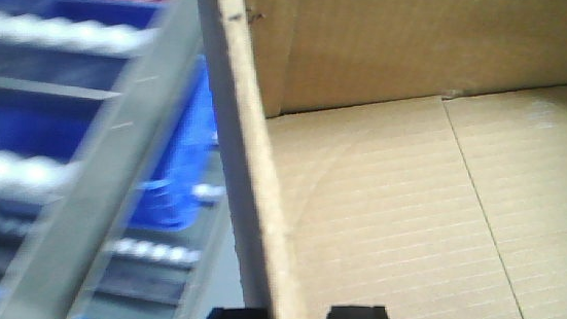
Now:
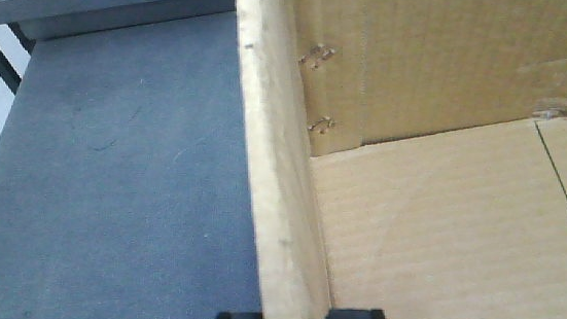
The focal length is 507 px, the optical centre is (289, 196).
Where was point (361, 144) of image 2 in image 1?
[280, 113]
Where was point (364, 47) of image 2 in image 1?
[294, 16]
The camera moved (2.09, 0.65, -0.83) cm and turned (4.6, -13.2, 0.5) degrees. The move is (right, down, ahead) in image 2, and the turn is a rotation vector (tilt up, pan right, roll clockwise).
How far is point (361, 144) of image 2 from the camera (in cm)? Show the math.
Match in image 1: (280, 113)
Lens distortion: small
Without the rotation = (280, 113) rotated by (-4.6, 13.2, -0.5) degrees = (397, 153)
Parallax in x = 397 - 361 = 36 px
Pixels from centre = 397 - 289 = 108 px
Depth = (focal length * move right - pixels from centre * move ahead) / parallax = (507 * 2.09 - 108 * (-0.83)) / 36 = (1059.63 - (-89.64)) / 36 = 1149.27 / 36 = 31.9 cm
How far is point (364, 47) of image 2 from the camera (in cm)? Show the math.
Match in image 1: (294, 16)
Lens distortion: small
Without the rotation = (294, 16) rotated by (-4.6, 13.2, -0.5) degrees = (410, 56)
Parallax in x = 410 - 364 = 46 px
Pixels from centre = 410 - 289 = 121 px
Depth = (focal length * move right - pixels from centre * move ahead) / parallax = (507 * 2.09 - 121 * (-0.83)) / 46 = (1059.63 - (-100.43)) / 46 = 1160.06 / 46 = 25.2 cm
